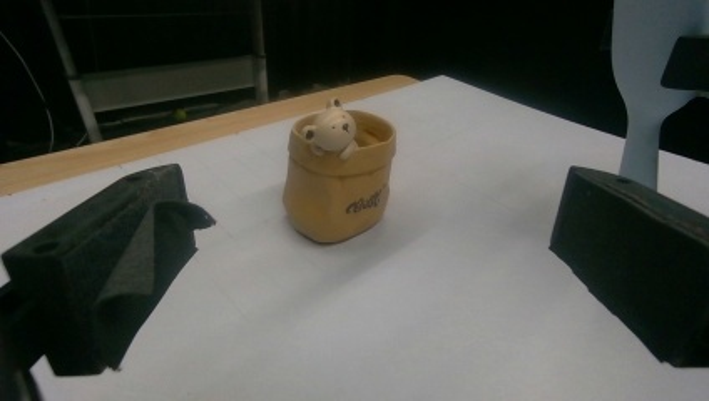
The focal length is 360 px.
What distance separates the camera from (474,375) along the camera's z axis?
1.012ft

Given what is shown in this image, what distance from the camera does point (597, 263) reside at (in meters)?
0.080

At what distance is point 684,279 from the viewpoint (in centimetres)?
6.4

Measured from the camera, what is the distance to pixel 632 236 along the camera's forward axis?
7.3cm

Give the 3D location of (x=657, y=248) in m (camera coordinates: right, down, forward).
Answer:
(0.058, 0.009, 0.068)

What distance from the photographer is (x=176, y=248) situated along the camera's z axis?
8.1cm

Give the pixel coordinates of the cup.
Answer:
(338,179)

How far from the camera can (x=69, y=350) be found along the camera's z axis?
5.7cm

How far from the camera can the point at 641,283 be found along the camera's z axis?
71mm

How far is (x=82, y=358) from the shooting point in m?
0.057

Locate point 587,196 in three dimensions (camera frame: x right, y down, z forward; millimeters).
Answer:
(53, -1, 82)
